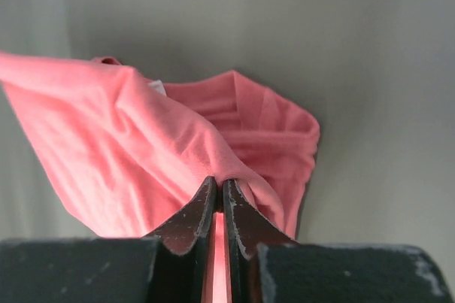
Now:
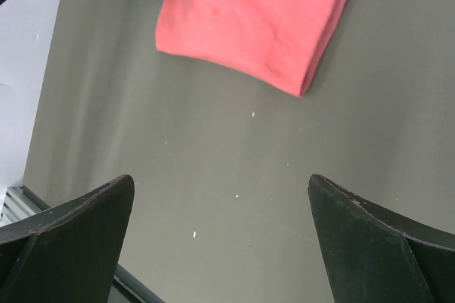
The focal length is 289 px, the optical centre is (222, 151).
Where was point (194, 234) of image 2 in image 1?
out of view
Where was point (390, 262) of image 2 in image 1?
on the gripper
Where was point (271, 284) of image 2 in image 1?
out of view
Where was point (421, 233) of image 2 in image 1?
on the gripper
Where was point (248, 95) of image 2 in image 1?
hidden
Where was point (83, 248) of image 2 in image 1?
on the gripper
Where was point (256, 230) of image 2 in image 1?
out of view
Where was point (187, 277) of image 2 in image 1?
out of view
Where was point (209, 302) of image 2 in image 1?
out of view
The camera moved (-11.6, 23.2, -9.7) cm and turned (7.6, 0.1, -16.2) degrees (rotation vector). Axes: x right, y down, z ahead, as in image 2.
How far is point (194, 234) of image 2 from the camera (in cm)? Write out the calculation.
Same point in image 1: out of view, so can't triangulate
Estimated depth ≈ 42.1 cm
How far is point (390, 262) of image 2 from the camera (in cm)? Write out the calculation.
Same point in image 1: it moves with the camera, so can't triangulate
Estimated depth ≈ 7.5 cm
